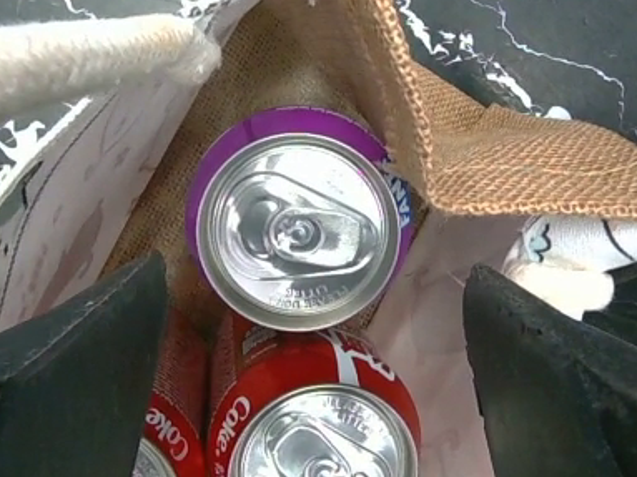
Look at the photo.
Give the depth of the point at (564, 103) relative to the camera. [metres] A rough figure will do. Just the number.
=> 0.30
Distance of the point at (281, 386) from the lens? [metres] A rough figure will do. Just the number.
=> 0.19
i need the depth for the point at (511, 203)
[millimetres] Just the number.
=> 156
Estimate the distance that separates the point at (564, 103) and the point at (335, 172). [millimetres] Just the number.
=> 174
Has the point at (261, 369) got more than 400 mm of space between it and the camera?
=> no
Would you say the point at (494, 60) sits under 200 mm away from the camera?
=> no
